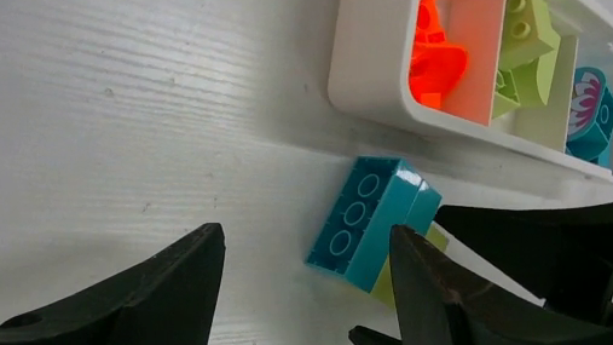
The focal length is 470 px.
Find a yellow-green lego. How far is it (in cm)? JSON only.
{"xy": [528, 36], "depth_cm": 24.7}
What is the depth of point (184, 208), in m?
0.19
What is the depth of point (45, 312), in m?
0.08
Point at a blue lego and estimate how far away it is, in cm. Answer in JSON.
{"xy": [383, 194], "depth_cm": 21.9}
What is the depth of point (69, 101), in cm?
16.6
